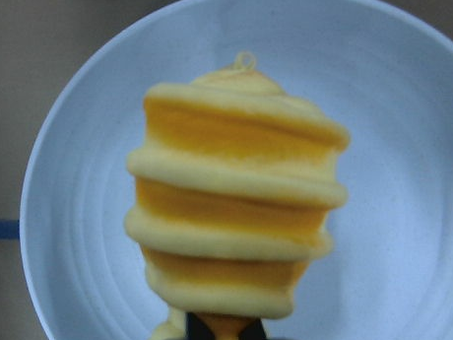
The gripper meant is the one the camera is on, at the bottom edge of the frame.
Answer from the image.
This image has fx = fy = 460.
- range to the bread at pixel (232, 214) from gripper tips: 0.06 m
